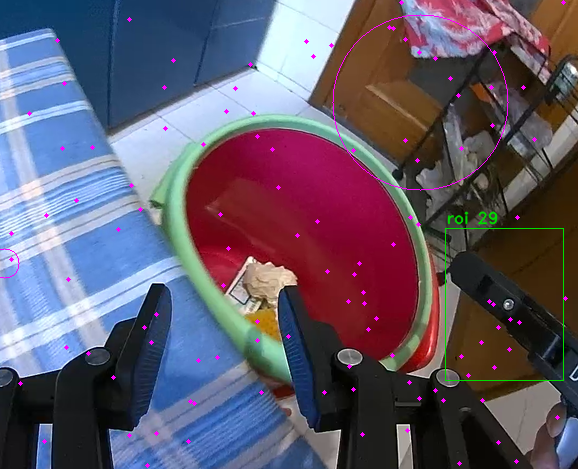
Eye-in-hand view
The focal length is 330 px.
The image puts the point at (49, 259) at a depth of 140 mm.
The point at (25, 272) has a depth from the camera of 131 mm.
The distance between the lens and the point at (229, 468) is 126 mm.
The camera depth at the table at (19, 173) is 154 mm.
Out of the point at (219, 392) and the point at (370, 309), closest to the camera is the point at (219, 392).
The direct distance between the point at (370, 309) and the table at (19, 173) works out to 351 mm.
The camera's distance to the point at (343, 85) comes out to 1222 mm.
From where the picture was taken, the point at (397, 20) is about 948 mm away.
